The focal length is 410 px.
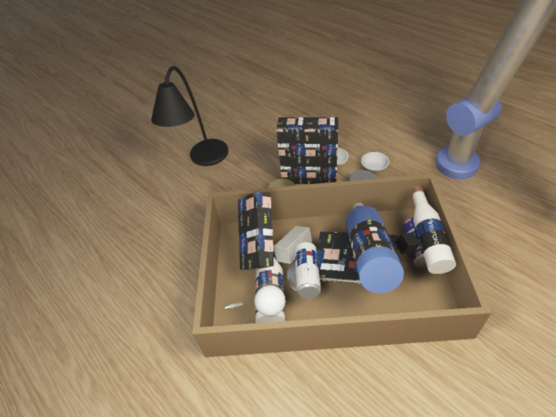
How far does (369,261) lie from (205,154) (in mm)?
757

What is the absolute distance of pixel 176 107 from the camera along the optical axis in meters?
1.073

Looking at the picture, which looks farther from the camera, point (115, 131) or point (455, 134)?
point (115, 131)

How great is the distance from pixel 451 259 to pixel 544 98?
922 mm

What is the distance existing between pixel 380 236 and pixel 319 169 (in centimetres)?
38.6

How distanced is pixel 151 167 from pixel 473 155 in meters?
1.021

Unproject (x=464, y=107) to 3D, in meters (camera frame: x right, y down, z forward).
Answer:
(0.484, -0.263, 1.071)

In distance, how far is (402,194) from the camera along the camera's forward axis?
1.117 metres

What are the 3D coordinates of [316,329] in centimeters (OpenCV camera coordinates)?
(7.9, 24.8, 84.5)

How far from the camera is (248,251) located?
38.40 inches

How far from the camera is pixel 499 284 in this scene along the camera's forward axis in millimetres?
987

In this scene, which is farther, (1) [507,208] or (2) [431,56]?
(2) [431,56]

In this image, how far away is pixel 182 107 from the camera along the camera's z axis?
42.71 inches

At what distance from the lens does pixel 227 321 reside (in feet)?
3.220

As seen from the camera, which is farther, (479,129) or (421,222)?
(479,129)

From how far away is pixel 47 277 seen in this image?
43.91 inches

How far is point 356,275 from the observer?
959 millimetres
